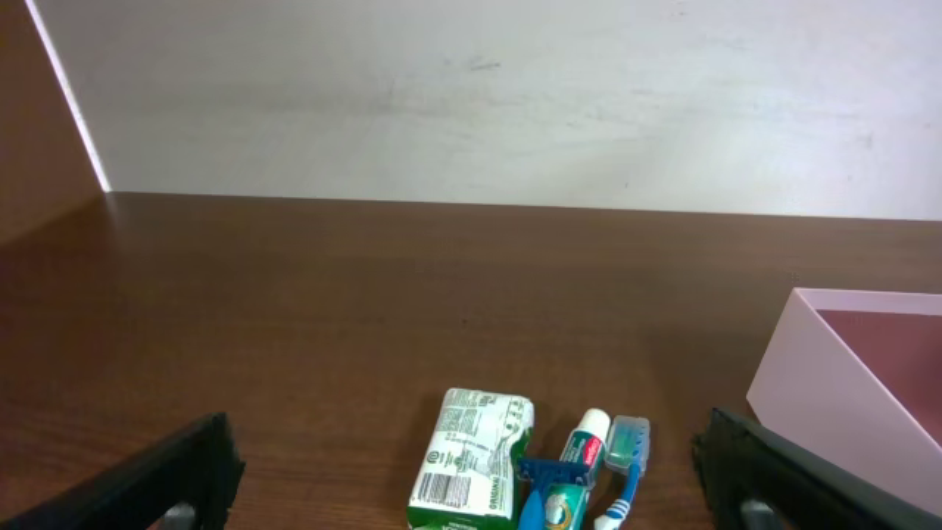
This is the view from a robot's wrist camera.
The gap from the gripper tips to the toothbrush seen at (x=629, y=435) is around 9 in.
